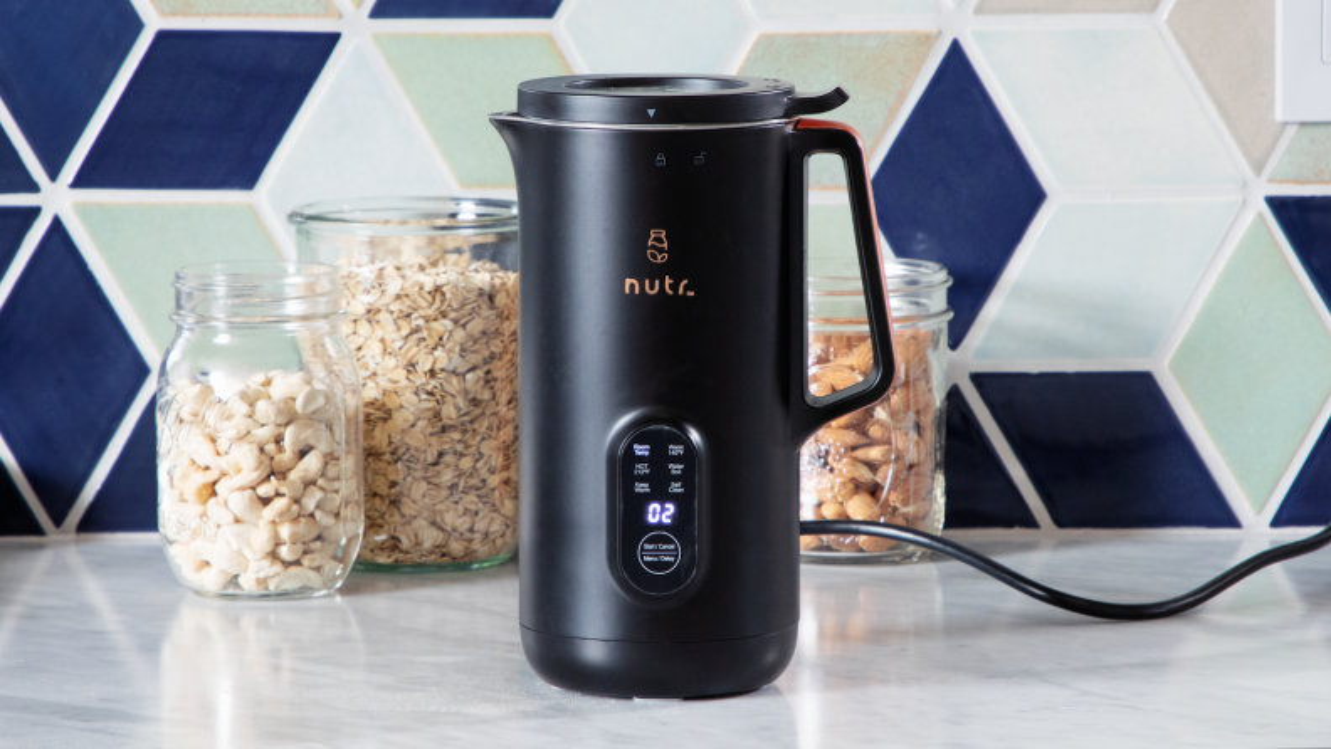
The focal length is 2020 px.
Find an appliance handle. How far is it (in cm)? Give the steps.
Pixel: (869, 277)
Opposite edges: (829, 123), (839, 415)
Size in the image = sqrt((839 - 829)**2 + (415 - 123)**2) = 292 px
Real size ~ 11.9 cm
Distance = focal length * real size / size in the image = 2020 * 11.9 / 292 = 82.3 cm
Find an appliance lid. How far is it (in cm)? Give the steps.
Pixel: (666, 99)
Opposite edges: (518, 99), (844, 99)
Size in the image = 844 - 518 = 326 px
Real size ~ 12.8 cm
Distance = focal length * real size / size in the image = 2020 * 12.8 / 326 = 79.3 cm
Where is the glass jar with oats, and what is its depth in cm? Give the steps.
Pixel: (431, 370)
Opposite edges: (410, 199), (454, 568)
Size in the image = sqrt((454 - 410)**2 + (568 - 199)**2) = 372 px
Real size ~ 18.5 cm
Distance = focal length * real size / size in the image = 2020 * 18.5 / 372 = 100.5 cm
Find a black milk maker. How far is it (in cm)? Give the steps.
Pixel: (668, 373)
Opposite edges: (652, 696), (683, 76)
Size in the image = sqrt((683 - 652)**2 + (696 - 76)**2) = 621 px
Real size ~ 24.8 cm
Distance = focal length * real size / size in the image = 2020 * 24.8 / 621 = 80.7 cm
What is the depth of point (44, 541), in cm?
109.7
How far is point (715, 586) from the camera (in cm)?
81.0
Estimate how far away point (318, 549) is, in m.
0.971
